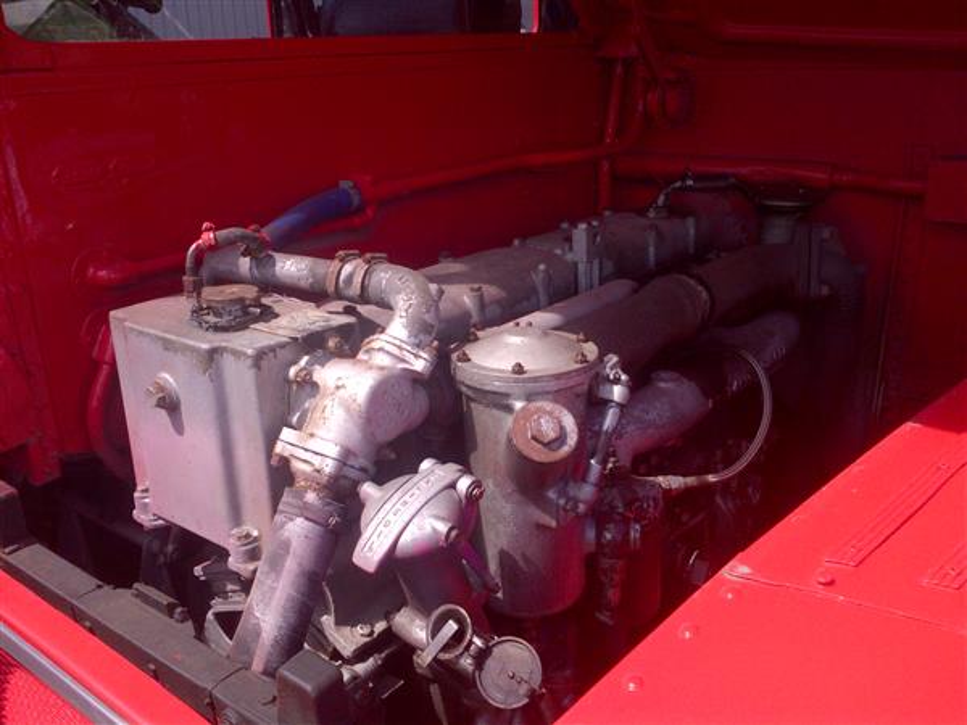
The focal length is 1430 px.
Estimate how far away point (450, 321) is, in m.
1.601
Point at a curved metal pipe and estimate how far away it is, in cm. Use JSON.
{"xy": [340, 285], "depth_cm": 150.6}
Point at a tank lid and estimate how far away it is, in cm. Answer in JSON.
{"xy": [522, 355], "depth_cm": 145.0}
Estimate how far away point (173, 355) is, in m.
1.428
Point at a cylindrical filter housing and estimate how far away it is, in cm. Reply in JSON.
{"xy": [527, 458], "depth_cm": 137.3}
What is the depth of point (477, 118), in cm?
203.4
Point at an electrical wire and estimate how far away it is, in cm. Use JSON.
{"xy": [748, 453], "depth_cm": 170.4}
